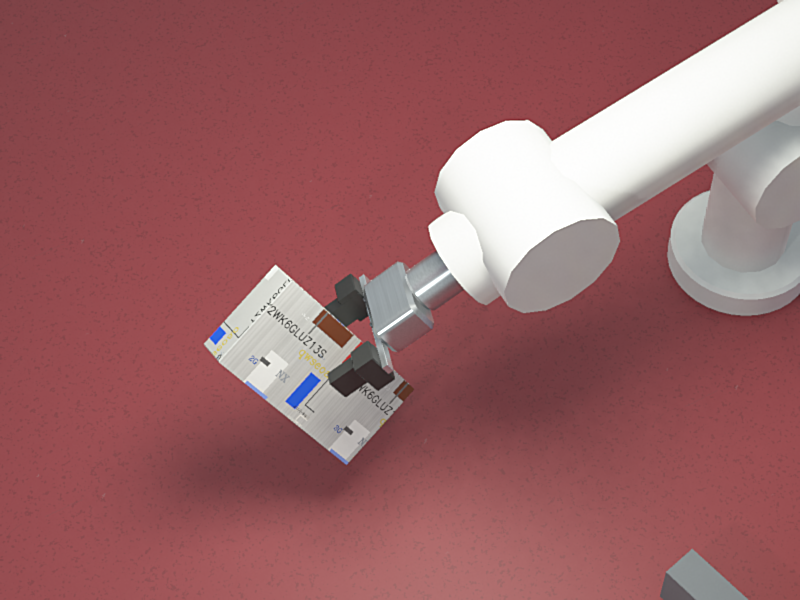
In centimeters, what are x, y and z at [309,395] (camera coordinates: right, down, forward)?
(-7.8, 8.2, 136.1)

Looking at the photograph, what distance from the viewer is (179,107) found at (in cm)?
174.5

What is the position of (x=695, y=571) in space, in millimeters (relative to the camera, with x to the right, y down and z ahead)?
(253, 233, 1351)

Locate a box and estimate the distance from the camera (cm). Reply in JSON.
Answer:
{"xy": [299, 364], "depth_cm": 134.4}

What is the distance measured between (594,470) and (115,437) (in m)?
0.45

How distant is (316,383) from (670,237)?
0.43 m

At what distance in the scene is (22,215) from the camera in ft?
5.45

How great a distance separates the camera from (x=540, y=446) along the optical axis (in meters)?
1.48

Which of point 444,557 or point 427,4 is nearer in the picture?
point 444,557

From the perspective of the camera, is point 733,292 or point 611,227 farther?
point 733,292

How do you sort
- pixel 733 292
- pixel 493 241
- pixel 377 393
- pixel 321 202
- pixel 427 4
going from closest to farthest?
pixel 493 241
pixel 377 393
pixel 733 292
pixel 321 202
pixel 427 4

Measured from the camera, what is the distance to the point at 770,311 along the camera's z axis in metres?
1.56

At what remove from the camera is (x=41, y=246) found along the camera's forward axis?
1.64 meters

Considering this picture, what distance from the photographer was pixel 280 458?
1482 mm

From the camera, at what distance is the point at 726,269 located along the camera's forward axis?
5.101 ft

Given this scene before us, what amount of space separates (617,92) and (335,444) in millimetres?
581

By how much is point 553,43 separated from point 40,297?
25.19 inches

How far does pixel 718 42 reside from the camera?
1335mm
